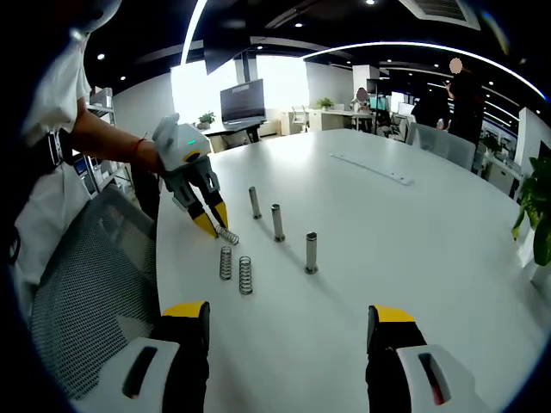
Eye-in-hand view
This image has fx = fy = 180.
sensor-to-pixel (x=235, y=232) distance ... 30.0 centimetres
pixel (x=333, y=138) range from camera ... 85.5 centimetres
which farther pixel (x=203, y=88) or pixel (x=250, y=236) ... pixel (x=203, y=88)
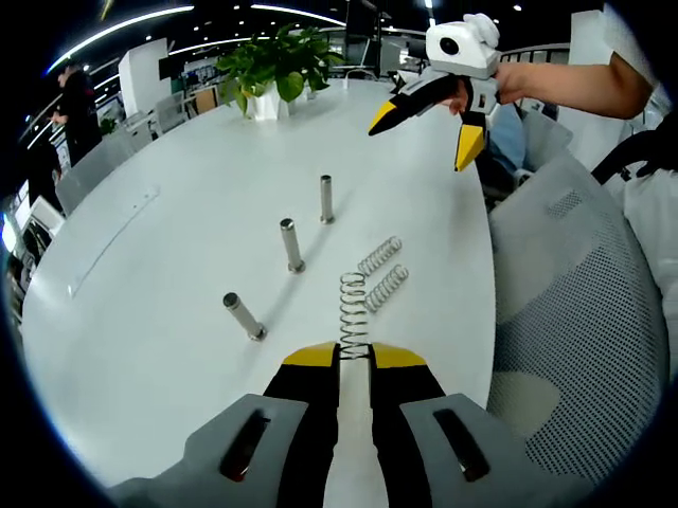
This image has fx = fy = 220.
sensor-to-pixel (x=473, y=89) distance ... 16.9 centimetres
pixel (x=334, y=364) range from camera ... 8.7 centimetres
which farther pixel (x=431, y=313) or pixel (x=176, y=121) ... pixel (x=176, y=121)
